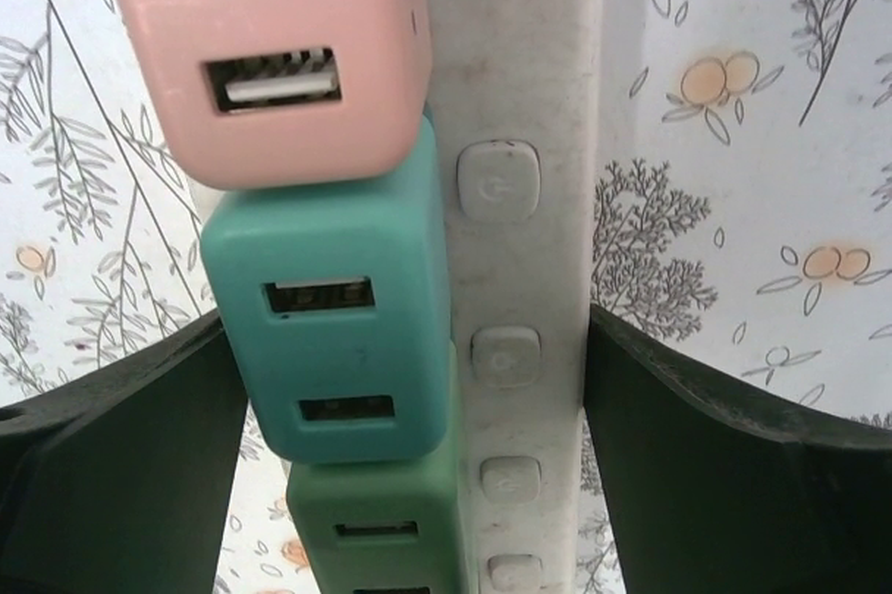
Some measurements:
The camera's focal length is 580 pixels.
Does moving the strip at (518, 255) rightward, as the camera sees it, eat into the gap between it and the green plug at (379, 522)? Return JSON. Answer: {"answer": "no"}
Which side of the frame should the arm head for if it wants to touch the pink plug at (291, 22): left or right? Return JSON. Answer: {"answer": "left"}
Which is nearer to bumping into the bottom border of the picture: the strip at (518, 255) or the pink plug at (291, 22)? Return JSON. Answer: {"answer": "the strip"}
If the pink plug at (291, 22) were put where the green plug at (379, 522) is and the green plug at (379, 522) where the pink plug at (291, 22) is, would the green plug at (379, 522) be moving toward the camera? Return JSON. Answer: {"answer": "yes"}
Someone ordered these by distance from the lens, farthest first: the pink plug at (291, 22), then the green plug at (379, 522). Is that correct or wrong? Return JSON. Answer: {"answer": "wrong"}
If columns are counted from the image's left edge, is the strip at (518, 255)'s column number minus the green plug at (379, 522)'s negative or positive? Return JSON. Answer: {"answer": "positive"}
